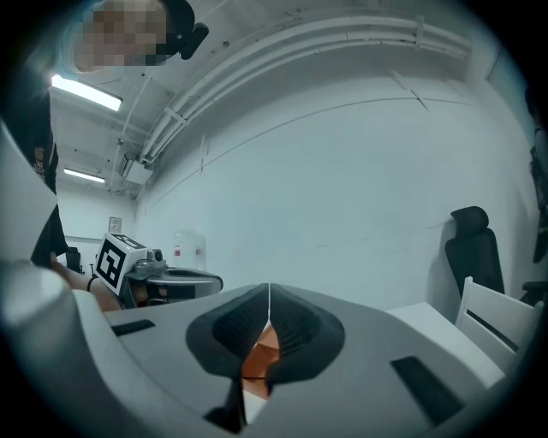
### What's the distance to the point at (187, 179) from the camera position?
1645mm

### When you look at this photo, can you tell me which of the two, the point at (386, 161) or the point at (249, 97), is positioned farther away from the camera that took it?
the point at (249, 97)

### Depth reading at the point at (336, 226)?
757mm

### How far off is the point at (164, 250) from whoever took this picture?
1738mm

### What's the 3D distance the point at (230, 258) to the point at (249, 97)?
2038mm

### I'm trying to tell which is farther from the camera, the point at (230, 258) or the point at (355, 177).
the point at (230, 258)

